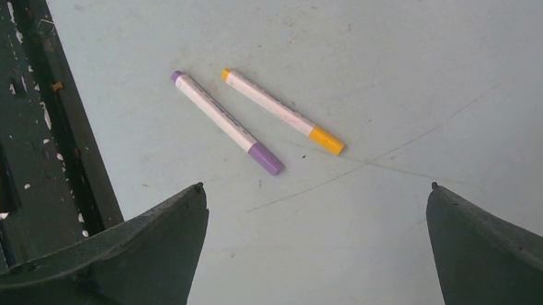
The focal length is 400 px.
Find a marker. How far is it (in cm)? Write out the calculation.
Position in the image: (188, 87)
Opposite edges: (173, 73), (279, 172)
Size in the image = sqrt((279 - 173)^2 + (172 - 73)^2) = 145 px
True size ≈ 12.3 cm
Depth = focal length * true size / size in the image = 400 * 12.3 / 145 = 33.9 cm
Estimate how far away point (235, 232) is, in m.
0.332
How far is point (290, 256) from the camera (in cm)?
33.4
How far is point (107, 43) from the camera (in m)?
0.344
